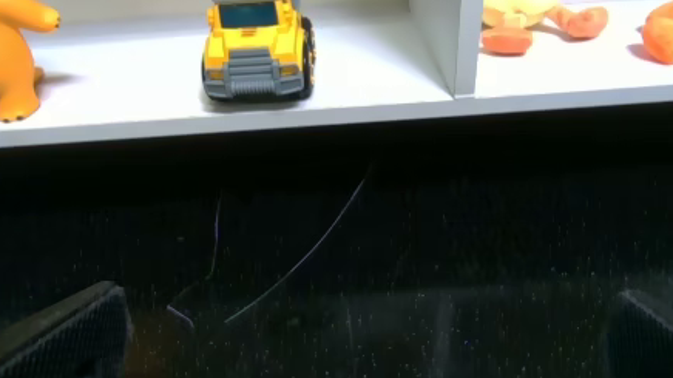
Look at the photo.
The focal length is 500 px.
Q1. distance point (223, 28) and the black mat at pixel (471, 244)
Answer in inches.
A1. About 7.9 inches.

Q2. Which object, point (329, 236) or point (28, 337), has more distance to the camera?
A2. Point (329, 236).

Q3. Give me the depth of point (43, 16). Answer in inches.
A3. About 11.4 inches.

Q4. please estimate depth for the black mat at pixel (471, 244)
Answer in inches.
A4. About 12.6 inches.

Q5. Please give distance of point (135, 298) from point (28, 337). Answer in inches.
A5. About 9.3 inches.

